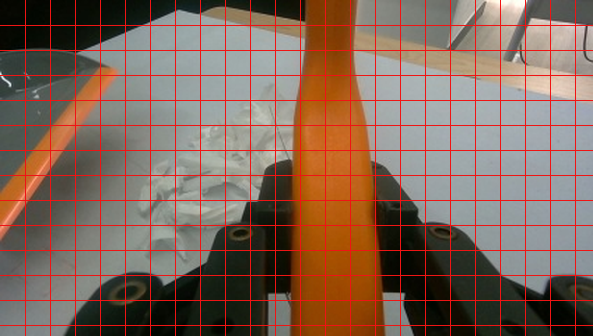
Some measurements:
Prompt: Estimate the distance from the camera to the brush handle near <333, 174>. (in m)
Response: 0.087 meters.

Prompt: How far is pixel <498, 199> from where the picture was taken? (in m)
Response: 0.222 meters.

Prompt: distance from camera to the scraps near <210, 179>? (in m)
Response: 0.241 meters.

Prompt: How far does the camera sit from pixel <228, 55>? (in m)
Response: 0.428 meters.

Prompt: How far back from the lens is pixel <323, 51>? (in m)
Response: 0.100 meters.

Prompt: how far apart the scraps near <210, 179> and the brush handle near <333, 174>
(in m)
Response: 0.173 meters.

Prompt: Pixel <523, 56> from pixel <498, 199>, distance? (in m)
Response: 1.744 meters.

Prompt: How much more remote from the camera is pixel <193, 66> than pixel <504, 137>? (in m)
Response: 0.148 meters.

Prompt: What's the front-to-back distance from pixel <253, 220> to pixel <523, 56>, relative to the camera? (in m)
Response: 1.436 meters.

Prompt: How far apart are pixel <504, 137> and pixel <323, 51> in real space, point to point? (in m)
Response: 0.241 meters.

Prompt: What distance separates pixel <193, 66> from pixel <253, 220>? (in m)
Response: 0.386 meters.

